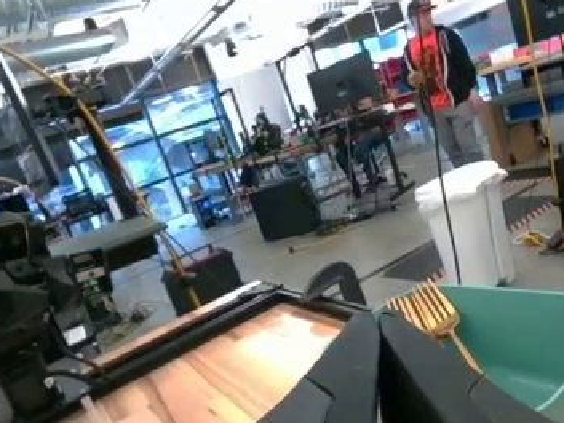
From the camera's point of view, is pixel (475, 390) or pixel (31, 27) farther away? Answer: pixel (31, 27)
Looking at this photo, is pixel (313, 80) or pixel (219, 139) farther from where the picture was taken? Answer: pixel (219, 139)
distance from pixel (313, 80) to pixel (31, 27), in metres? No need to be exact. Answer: 2.5
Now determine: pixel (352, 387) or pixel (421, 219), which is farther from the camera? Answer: pixel (421, 219)
